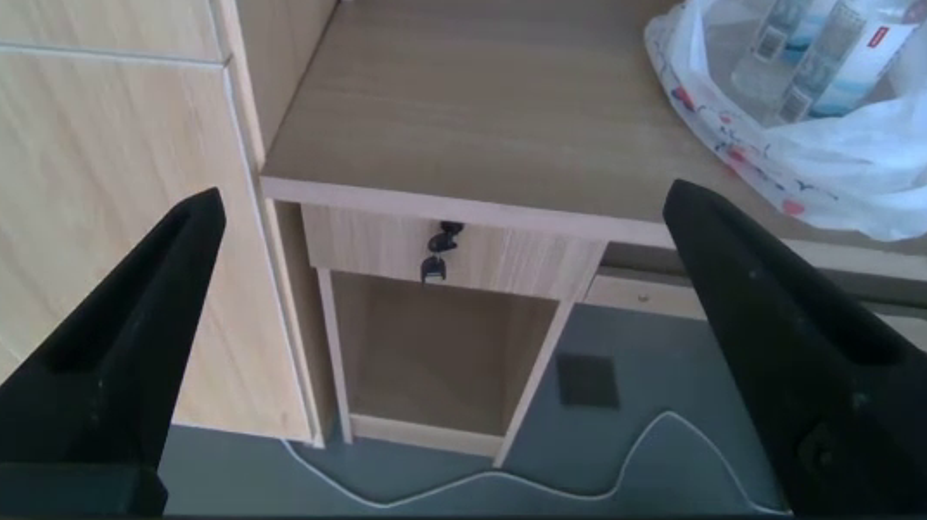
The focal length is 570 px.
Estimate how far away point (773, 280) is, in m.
0.090
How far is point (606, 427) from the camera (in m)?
1.065
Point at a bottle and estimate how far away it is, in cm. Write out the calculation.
Location: (882, 9)
Endpoints: (835, 10), (894, 55)
Size in pixels = sqrt((894 - 835)**2 + (55 - 10)**2) = 74 px
Real size ~ 5.4 cm
Distance = focal length * real size / size in pixels = 570 * 5.4 / 74 = 41.6 cm
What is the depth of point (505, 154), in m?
0.524
